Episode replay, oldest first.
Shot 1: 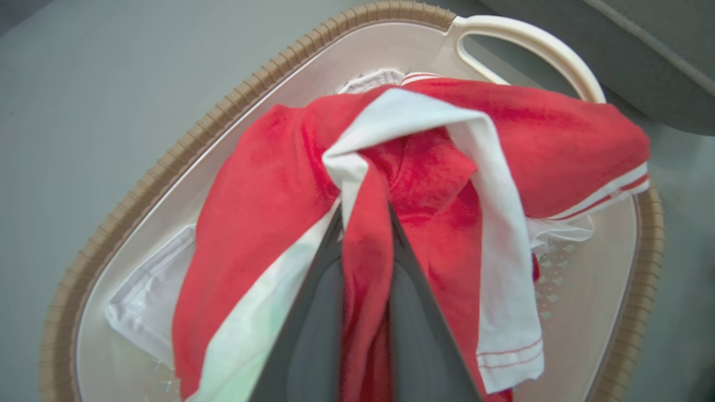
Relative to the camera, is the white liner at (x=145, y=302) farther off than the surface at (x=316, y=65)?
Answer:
No.
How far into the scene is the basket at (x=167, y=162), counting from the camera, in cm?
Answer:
The basket at (x=167, y=162) is at a depth of 12.7 cm.
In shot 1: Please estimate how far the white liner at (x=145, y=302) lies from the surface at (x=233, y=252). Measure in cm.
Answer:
A straight line from the white liner at (x=145, y=302) to the surface at (x=233, y=252) would be 9.0 cm long.
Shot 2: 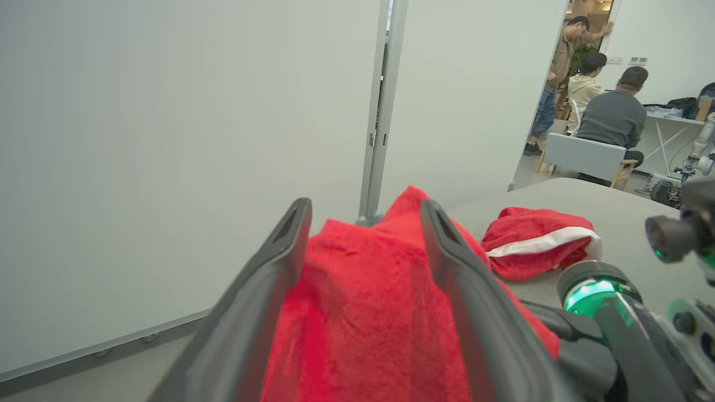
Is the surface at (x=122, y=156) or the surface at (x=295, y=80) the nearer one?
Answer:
Between the surface at (x=122, y=156) and the surface at (x=295, y=80), the one that comes first in depth is the surface at (x=122, y=156).
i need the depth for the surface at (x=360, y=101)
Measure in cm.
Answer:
The surface at (x=360, y=101) appears at a camera distance of 69.8 cm.
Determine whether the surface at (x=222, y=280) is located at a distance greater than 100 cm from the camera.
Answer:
No.
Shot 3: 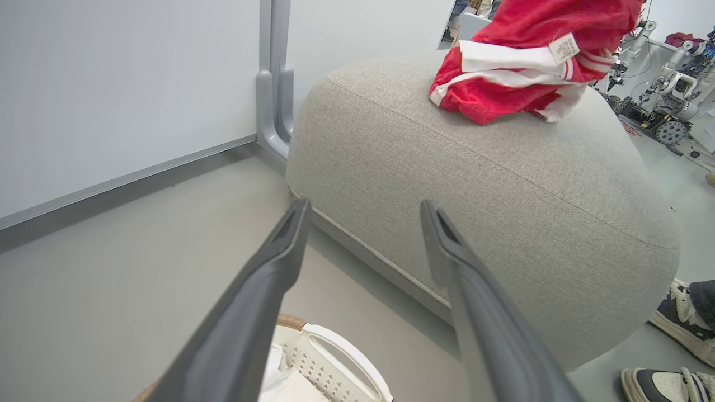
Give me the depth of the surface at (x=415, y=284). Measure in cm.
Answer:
The photo places the surface at (x=415, y=284) at a depth of 42.5 cm.
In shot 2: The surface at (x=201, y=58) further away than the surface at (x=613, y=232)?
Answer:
No.
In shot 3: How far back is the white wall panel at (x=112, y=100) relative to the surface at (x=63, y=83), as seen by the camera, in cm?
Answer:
From the viewpoint, the white wall panel at (x=112, y=100) is farther than the surface at (x=63, y=83) by approximately 5.9 cm.
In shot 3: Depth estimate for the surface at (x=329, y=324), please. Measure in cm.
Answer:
By my estimate, the surface at (x=329, y=324) is 45.5 cm from the camera.
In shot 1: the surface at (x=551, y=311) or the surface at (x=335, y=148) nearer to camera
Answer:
Between the surface at (x=551, y=311) and the surface at (x=335, y=148), the one that comes first in depth is the surface at (x=335, y=148).
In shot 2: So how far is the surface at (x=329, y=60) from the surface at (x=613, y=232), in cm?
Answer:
A string stretched from the surface at (x=329, y=60) to the surface at (x=613, y=232) would measure 77.3 cm.
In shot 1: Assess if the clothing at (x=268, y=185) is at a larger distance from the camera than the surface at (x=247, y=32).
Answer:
No.
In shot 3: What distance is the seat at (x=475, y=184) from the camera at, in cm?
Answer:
The distance from the camera to the seat at (x=475, y=184) is 31.7 cm.
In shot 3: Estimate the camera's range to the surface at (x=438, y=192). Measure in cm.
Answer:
From the lens, the surface at (x=438, y=192) is about 33.5 cm away.
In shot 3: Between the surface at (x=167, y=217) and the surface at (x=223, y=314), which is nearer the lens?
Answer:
Weighing the surface at (x=223, y=314) against the surface at (x=167, y=217) for camera distance, the nearer is the surface at (x=223, y=314).
